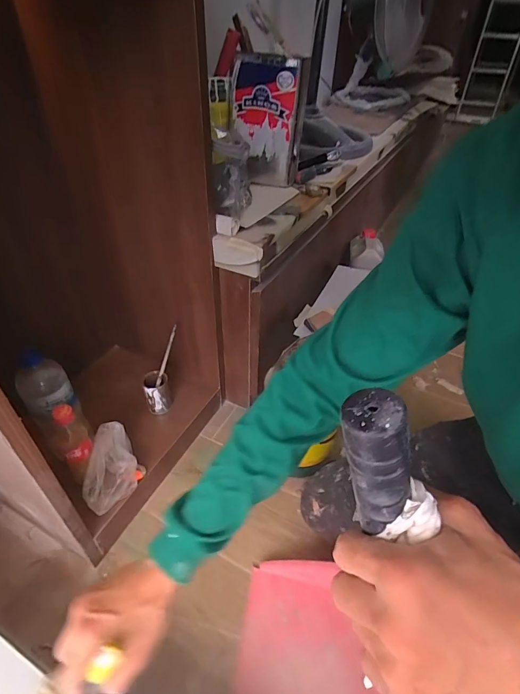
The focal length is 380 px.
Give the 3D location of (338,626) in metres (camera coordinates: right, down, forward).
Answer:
(0.119, 0.423, 0.570)

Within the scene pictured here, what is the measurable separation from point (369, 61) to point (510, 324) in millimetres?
2150

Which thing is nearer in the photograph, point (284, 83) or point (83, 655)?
point (83, 655)

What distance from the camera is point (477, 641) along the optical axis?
0.522ft

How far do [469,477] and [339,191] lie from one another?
778 mm

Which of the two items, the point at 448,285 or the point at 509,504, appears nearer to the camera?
the point at 448,285

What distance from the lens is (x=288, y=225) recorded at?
29.86 inches

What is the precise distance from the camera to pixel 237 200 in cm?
72.4

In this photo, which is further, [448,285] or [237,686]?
[237,686]

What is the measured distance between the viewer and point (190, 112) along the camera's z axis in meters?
0.793

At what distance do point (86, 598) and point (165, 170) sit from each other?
86.1 cm

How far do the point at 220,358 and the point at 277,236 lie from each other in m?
0.291

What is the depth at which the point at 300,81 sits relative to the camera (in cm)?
81.1

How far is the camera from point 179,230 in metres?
1.026

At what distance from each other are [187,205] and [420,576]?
100.1 cm

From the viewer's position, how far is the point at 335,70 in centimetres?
202.2

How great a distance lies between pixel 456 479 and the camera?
0.516 meters

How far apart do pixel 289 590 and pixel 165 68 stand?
2.839 feet

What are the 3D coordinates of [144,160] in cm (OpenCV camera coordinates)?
(-25.9, -41.7, 84.2)

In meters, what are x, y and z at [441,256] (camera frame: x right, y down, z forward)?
(0.126, -0.063, 0.262)

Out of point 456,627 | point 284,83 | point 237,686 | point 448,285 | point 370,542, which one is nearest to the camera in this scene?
point 456,627

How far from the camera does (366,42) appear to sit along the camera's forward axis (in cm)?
179.6

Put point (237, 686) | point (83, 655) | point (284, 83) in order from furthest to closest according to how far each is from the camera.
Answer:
point (284, 83) → point (237, 686) → point (83, 655)
